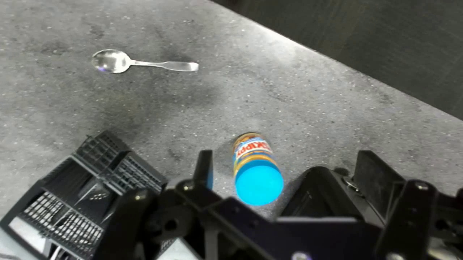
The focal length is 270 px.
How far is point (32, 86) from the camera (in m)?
0.46
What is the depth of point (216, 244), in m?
0.10
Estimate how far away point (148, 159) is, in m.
0.53
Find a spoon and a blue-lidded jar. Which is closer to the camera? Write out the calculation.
Spoon: pixel (146, 64), depth ~ 45.4 cm
Blue-lidded jar: pixel (256, 169), depth ~ 38.9 cm
Compare the depths: 38.9 < 45.4
Answer: blue-lidded jar
